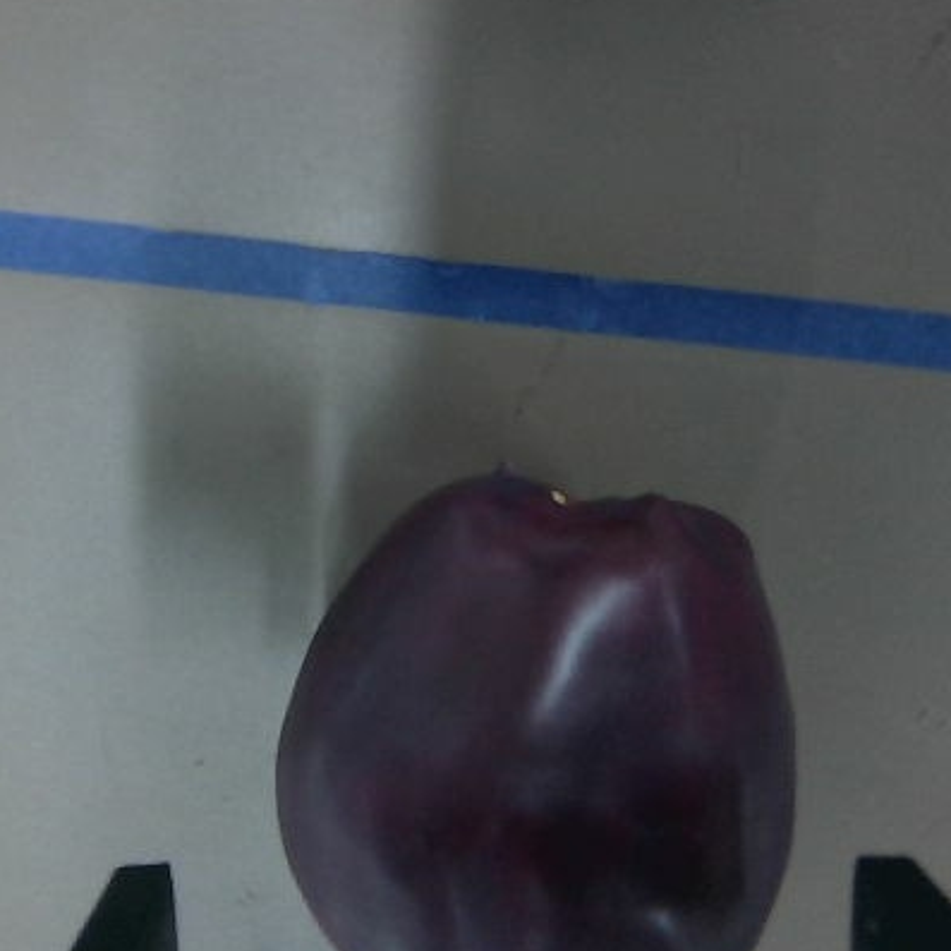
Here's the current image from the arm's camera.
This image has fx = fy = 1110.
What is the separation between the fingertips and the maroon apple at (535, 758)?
I estimate 2.1 centimeters.
